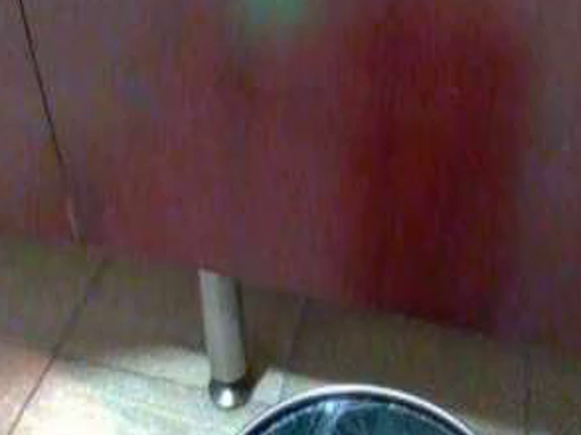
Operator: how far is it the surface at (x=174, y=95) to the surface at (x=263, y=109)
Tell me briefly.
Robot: Roughly 7.9 cm.
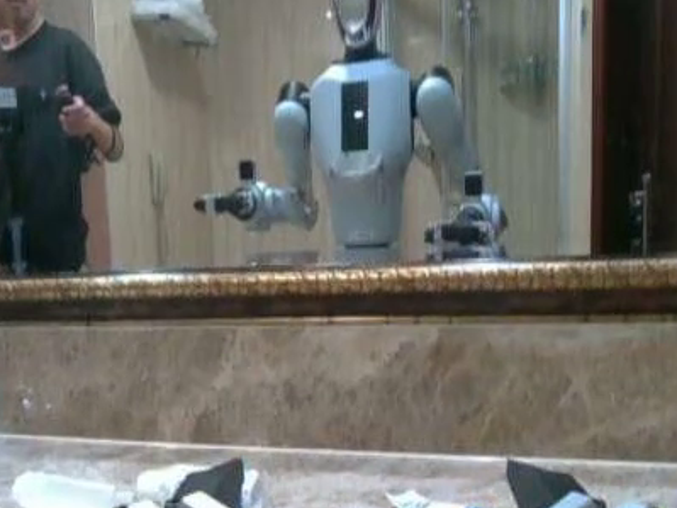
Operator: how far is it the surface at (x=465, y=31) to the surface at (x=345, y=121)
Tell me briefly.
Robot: Roughly 151.7 cm.
